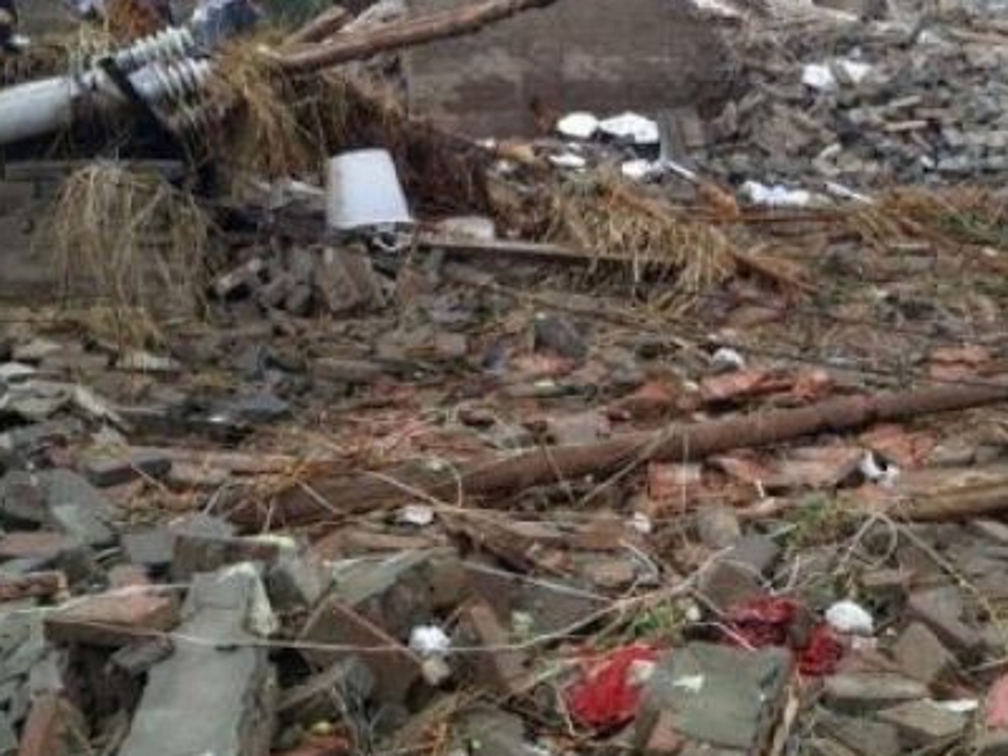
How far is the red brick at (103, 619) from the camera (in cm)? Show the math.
Endpoints: (45, 631), (181, 603)
Actual size ≈ 36.5 cm
Apparent size = √((181 − 45)² + (631 − 603)²) = 139 px
Focal length ≈ 1490 px
Depth = focal length × actual size ÷ apparent size = 1490 × 36.5 ÷ 139 = 391.3 cm
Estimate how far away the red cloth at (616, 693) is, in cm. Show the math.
Endpoints: (630, 643), (598, 733)
Actual size ≈ 27.1 cm
Apparent size = √((630 − 598)² + (733 − 643)²) = 96 px
Depth = focal length × actual size ÷ apparent size = 1490 × 27.1 ÷ 96 = 420.6 cm
